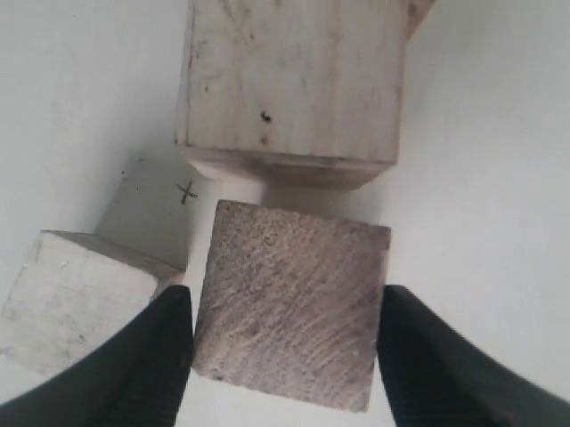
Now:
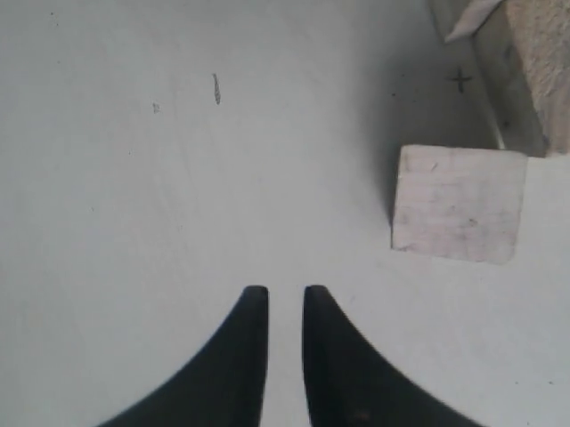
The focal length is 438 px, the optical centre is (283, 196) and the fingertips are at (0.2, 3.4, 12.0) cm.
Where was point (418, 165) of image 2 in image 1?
[48, 257]
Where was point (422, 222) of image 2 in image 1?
[30, 325]
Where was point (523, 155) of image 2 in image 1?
[155, 280]
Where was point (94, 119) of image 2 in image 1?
out of view
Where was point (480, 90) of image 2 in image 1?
[198, 211]
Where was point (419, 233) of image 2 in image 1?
[23, 336]
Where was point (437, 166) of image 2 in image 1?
[67, 266]
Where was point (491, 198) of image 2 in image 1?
[108, 317]
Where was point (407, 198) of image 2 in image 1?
[24, 292]
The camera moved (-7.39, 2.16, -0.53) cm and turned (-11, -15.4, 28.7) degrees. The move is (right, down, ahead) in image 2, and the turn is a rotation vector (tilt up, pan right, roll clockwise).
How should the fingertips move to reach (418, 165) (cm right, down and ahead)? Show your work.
In image 1: (48, 257)
Lens distortion: small
Without the rotation = (48, 257) rotated by (11, 15.4, -28.7) degrees = (214, 240)
Shift in x = 214 - 418 = -204 px
Pixels from centre = 214 - 283 = -69 px
Depth = (focal length × move right - pixels from centre × move ahead) / shift = (438 × (-7.39) - (-69) × (-0.53)) / (-204) = (-3236.82 - 36.57) / (-204) = -3273.39 / (-204) = 16.0 cm
Right of the camera = (x - centre x) × depth / focal length = (418 - 283) × 16.0 / 438 = 4.9 cm
Down from the camera = (y - centre y) × depth / focal length = (165 - 196) × 16.0 / 438 = -1.1 cm
Offset = (right, down, depth) - fingertips = (4.9, -1.1, 16.0) - (0.2, 3.4, 12.0) = (4.7, -4.5, 4.0) cm
Would closing now pinch that exact spot? no
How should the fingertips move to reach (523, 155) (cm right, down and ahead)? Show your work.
In image 1: (155, 280)
Lens distortion: small
Without the rotation = (155, 280) rotated by (11, 15.4, -28.7) degrees = (306, 216)
Shift in x = 306 - 523 = -217 px
Pixels from centre = 306 - 283 = 23 px
Depth = (focal length × move right - pixels from centre × move ahead) / shift = (438 × (-7.39) - 23 × (-0.53)) / (-217) = (-3236.82 - (-12.19)) / (-217) = -3224.63 / (-217) = 14.9 cm
Right of the camera = (x - centre x) × depth / focal length = (523 - 283) × 14.9 / 438 = 8.2 cm
Down from the camera = (y - centre y) × depth / focal length = (155 - 196) × 14.9 / 438 = -1.4 cm
Offset = (right, down, depth) - fingertips = (8.2, -1.4, 14.9) - (0.2, 3.4, 12.0) = (8.0, -4.8, 2.9) cm
Would closing now pinch that exact spot? no
